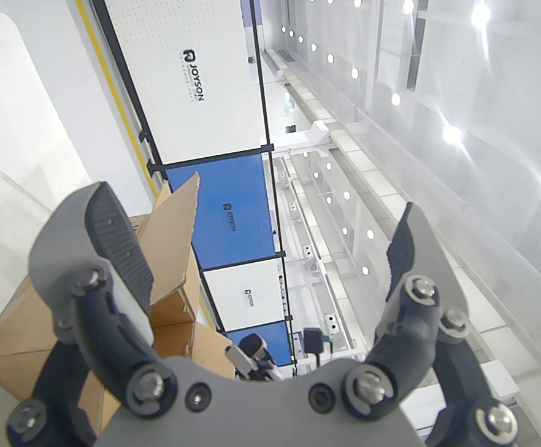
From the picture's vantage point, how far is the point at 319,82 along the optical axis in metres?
8.626

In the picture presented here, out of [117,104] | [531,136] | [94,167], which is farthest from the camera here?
[531,136]

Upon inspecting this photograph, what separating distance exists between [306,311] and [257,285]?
11.511ft

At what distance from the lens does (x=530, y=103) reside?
3.756 m

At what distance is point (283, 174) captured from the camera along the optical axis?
8.649m

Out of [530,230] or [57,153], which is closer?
[57,153]

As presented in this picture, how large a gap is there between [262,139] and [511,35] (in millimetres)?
3900

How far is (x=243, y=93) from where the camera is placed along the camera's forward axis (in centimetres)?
239.7

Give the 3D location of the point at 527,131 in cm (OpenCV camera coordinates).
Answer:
(361.5, -127.1, 393.7)

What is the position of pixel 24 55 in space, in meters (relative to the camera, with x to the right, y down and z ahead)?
(-0.410, -0.276, 0.427)

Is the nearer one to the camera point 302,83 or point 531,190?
point 531,190

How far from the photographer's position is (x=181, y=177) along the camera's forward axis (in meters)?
2.839

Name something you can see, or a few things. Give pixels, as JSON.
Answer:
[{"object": "box", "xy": [173, 234]}]

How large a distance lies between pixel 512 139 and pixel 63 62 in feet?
17.929

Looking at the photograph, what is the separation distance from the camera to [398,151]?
652.6cm

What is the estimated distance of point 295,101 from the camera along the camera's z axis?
28.250ft

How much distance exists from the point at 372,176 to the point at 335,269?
2.589 metres

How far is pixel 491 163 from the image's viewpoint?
4649 mm
